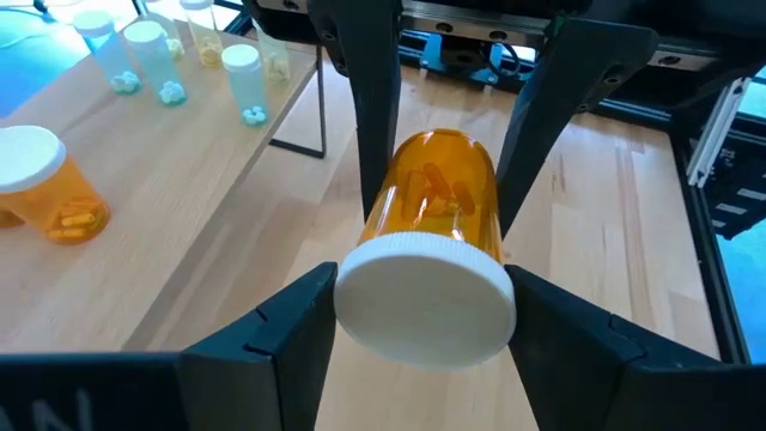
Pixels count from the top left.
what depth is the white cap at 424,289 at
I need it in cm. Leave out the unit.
9.2
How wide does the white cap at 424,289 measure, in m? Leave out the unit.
0.043
